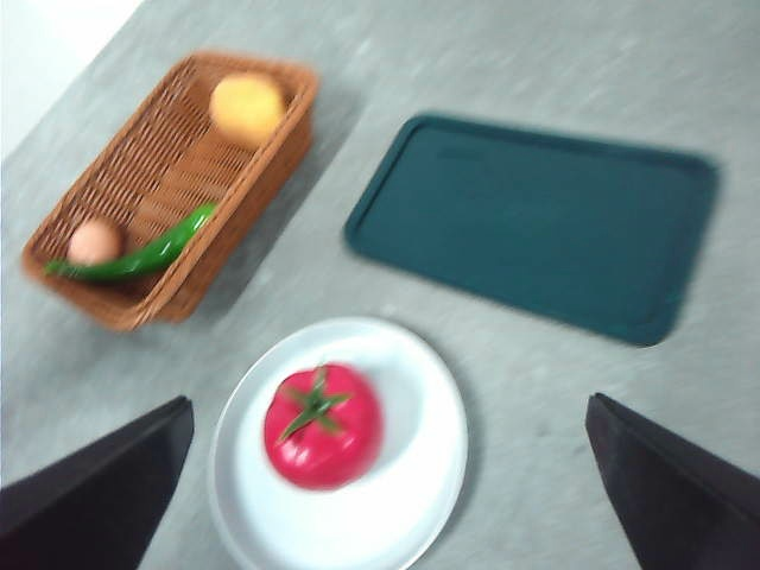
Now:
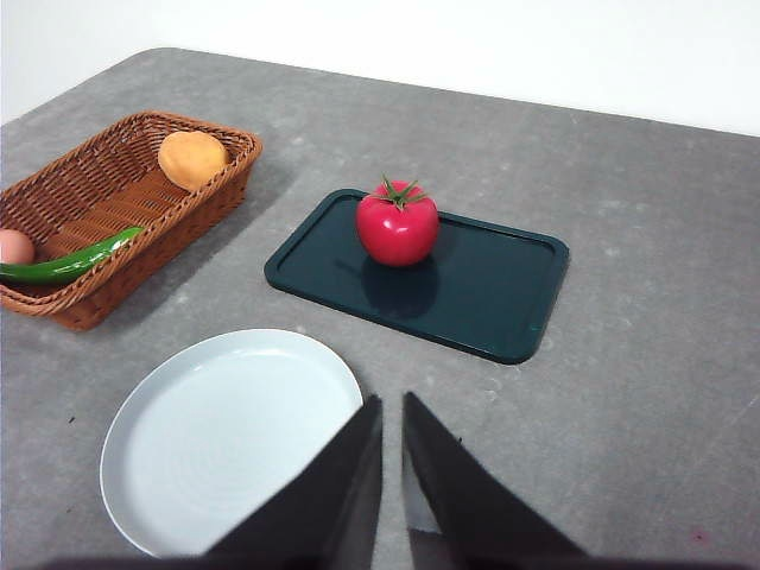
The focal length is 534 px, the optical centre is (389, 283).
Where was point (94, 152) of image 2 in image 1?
[150, 117]
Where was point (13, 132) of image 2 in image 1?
[80, 87]
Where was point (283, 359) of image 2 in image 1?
[373, 351]
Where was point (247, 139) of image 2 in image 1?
[299, 77]
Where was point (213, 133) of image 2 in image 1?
[263, 73]
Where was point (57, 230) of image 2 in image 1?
[137, 208]
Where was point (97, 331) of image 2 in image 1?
[192, 321]
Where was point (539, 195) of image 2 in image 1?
[678, 85]
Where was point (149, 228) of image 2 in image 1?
[217, 210]
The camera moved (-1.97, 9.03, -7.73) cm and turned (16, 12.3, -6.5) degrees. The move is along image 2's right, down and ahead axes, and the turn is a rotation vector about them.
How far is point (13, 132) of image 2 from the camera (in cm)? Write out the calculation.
Match in image 1: (80, 87)
Lens distortion: small
With the camera's turn undone = (80, 87) rotated by (-16, -12.3, 6.5) degrees = (-45, 185)
Disparity in x = -45 - 13 = -58 px
Pixels from centre = -45 - 389 = -434 px
Depth = (focal length × move right - pixels from centre × move ahead) / disparity = (534 × (-1.97) - (-434) × (-7.73)) / (-58) = (-1051.98 - 3354.82) / (-58) = -4406.8 / (-58) = 76.0 cm
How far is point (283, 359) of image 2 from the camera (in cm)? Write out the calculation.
Match in image 1: (373, 351)
Lens distortion: small
With the camera's turn undone = (373, 351) rotated by (-16, -12.3, 6.5) degrees = (231, 508)
Disparity in y = 508 - 359 = 149 px
Pixels from centre = 508 - 283 = 225 px
Depth = (focal length × move down - pixels from centre × move ahead) / disparity = (534 × 9.03 - 225 × (-7.73)) / 149 = (4822.02 - (-1739.25)) / 149 = 6561.27 / 149 = 44.0 cm
